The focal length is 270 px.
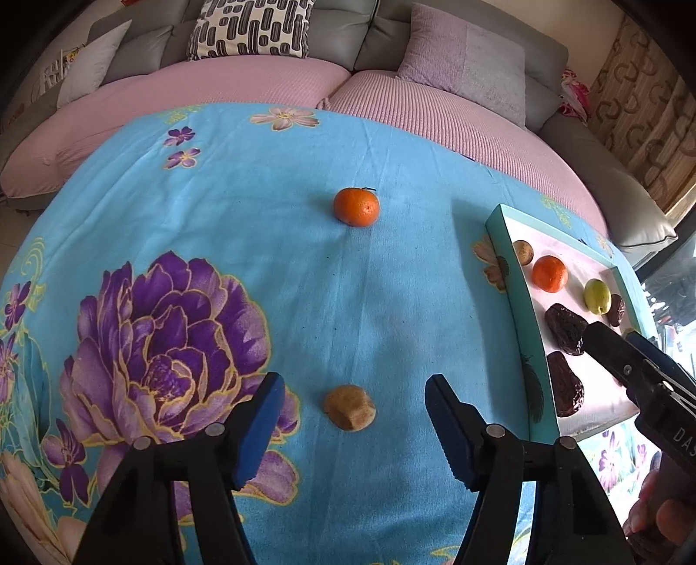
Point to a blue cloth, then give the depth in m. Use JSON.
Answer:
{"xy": [217, 217], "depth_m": 0.181}

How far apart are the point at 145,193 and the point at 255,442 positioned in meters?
0.241

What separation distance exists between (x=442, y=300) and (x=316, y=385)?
108 millimetres

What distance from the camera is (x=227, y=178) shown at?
20.1cm

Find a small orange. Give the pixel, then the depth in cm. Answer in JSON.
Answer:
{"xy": [356, 207], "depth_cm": 18.9}

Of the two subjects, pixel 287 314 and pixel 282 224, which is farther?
pixel 282 224

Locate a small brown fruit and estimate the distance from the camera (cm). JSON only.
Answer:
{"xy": [349, 407], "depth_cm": 12.5}

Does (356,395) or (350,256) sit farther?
(350,256)

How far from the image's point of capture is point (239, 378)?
135 millimetres

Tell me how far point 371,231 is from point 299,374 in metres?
0.126

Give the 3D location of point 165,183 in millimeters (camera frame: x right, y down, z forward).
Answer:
(-176, -115, 185)

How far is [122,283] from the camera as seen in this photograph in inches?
5.34

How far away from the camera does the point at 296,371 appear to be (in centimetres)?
14.4

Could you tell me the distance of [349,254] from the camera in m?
0.192

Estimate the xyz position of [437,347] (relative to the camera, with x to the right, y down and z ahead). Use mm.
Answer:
(56, 27, 169)

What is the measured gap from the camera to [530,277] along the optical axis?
0.224 meters

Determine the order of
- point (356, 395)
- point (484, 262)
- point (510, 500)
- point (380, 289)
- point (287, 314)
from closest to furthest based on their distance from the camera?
point (510, 500) < point (356, 395) < point (287, 314) < point (380, 289) < point (484, 262)

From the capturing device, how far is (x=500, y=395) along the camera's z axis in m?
0.160

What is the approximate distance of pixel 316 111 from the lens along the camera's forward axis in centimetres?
28.9

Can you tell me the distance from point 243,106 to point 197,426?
379mm
